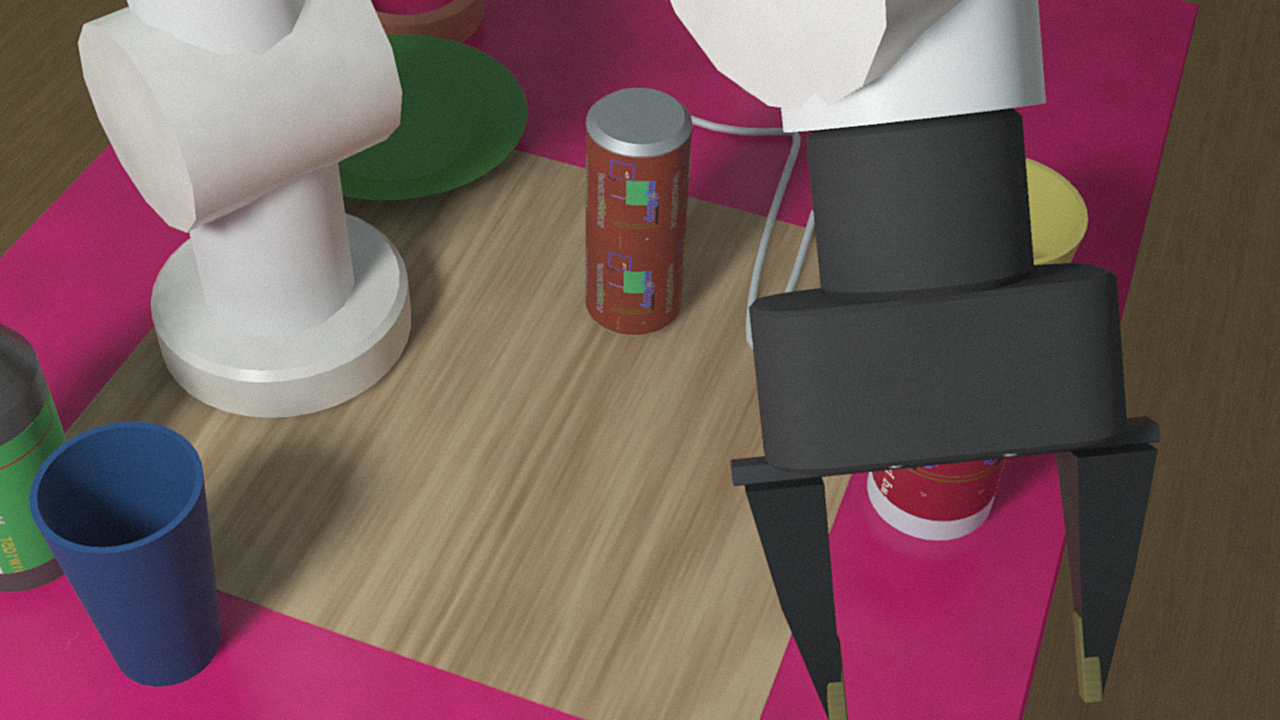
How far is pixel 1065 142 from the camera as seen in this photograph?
102.1cm

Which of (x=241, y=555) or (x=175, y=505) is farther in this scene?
(x=241, y=555)

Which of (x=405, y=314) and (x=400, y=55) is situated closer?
(x=405, y=314)

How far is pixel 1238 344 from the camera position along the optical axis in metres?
2.061

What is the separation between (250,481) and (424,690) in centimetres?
15.3

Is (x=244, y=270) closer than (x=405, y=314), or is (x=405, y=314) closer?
(x=244, y=270)

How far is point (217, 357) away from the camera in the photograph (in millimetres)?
827

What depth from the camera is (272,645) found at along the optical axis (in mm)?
753

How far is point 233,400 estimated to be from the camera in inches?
32.87

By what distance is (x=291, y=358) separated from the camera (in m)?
0.828

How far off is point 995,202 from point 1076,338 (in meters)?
0.046

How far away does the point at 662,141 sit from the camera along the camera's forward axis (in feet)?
2.620

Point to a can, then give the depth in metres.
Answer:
(636, 210), 0.822 metres

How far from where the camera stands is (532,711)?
73.3 centimetres

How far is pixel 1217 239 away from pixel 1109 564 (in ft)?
5.964

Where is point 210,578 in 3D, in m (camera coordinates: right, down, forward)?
(-0.187, 0.095, 0.711)

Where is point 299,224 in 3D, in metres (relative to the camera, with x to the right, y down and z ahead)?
(-0.165, -0.066, 0.793)

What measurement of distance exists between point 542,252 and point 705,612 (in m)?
0.261
